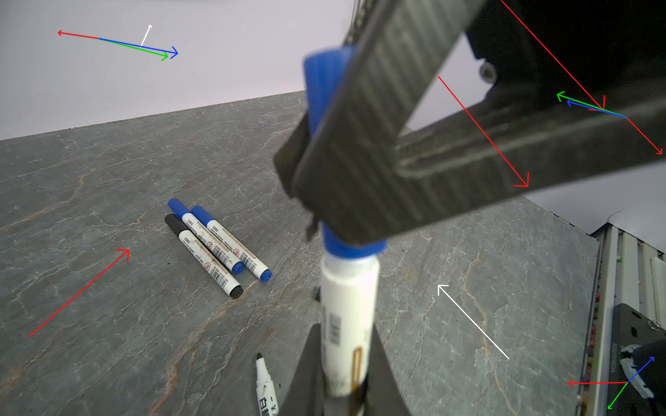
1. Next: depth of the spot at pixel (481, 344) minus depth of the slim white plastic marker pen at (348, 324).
about 198 millimetres
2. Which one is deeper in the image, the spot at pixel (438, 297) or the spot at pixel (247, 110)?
the spot at pixel (247, 110)
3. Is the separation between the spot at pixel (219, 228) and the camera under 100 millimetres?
no
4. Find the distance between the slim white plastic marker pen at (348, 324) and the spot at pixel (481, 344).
about 277 millimetres
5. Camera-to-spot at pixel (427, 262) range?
about 320 millimetres
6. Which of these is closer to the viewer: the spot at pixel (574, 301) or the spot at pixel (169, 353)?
the spot at pixel (169, 353)
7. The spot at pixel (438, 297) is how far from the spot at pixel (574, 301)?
about 204 millimetres
